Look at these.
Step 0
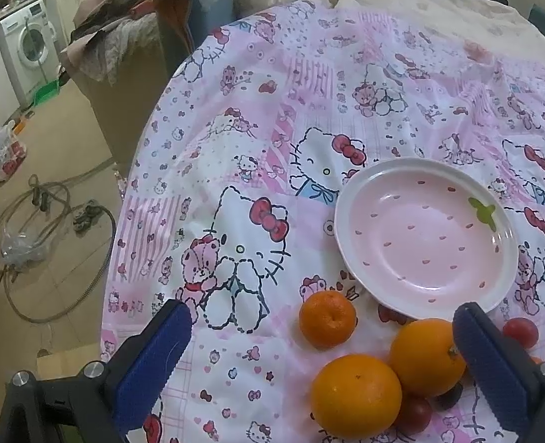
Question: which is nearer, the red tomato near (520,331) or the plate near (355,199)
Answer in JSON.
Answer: {"value": "red tomato"}

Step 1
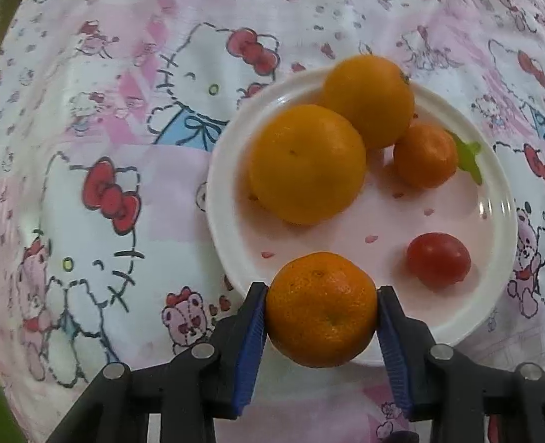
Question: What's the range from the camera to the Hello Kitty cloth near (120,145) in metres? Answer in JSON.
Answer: {"value_m": 0.174}

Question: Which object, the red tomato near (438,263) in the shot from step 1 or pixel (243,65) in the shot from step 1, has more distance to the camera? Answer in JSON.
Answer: {"value": "pixel (243,65) in the shot from step 1"}

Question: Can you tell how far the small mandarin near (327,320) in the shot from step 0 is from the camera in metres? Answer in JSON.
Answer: {"value_m": 0.217}

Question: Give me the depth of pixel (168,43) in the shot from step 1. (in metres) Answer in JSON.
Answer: {"value_m": 0.215}

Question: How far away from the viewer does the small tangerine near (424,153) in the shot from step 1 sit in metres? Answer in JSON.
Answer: {"value_m": 0.167}

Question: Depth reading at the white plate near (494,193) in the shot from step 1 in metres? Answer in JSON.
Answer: {"value_m": 0.172}

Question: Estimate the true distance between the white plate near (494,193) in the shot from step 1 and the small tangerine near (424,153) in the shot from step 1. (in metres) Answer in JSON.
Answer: {"value_m": 0.065}

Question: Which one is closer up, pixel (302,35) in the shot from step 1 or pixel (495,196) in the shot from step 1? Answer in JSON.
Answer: {"value": "pixel (495,196) in the shot from step 1"}

